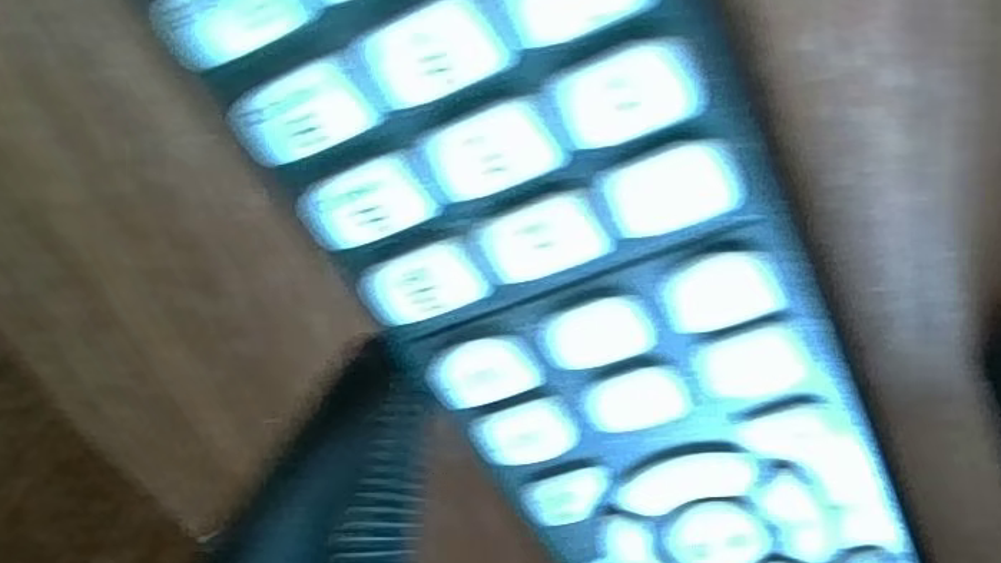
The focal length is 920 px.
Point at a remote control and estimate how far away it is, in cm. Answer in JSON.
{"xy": [441, 27], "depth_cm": 8.0}
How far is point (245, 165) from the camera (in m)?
0.120
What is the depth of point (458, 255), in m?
0.091
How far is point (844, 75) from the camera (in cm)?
10.7
